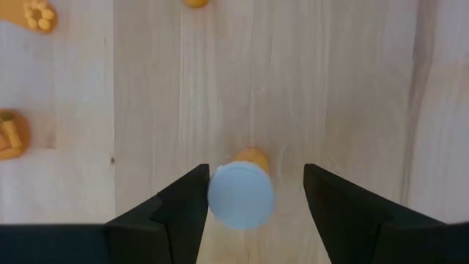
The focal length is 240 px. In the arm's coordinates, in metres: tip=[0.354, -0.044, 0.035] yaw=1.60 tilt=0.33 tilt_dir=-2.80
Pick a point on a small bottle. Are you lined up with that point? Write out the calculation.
Small bottle: at (242, 192)
Spot straight below the gripper: (258, 175)
Offset right in the image ≈ -0.006 m
Offset up in the image ≈ -0.003 m
Image right, in the arm's axes = (cos(yaw), sin(yaw)) = (cos(1.60), sin(1.60)) = (-0.029, 1.000)
Image up, in the arm's axes = (-sin(yaw), cos(yaw)) = (-1.000, -0.029)
Move = offset right · image right + offset up · image up = -0.006 · (-0.029, 1.000) + (-0.003) · (-1.000, -0.029) = (0.003, -0.006) m
New position = tip + move = (0.354, -0.044) + (0.003, -0.006) = (0.357, -0.050) m
Distance to move = √(0.003² + (-0.006)²) = 0.007 m
Lined up (within 0.02 m)? 0.007 < 0.02, so yes
